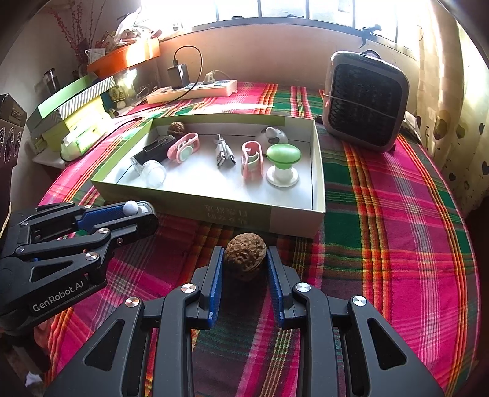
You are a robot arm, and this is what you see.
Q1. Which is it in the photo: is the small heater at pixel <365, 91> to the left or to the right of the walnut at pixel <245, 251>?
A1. right

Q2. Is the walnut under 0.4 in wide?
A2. Nope.

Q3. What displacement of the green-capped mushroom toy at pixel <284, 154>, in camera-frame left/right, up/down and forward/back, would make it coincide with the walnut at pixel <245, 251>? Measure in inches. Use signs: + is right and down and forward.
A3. (-1.4, 2.8, -2.4)

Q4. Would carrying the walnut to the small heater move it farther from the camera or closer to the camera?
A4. farther

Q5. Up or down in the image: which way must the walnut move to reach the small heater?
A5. up

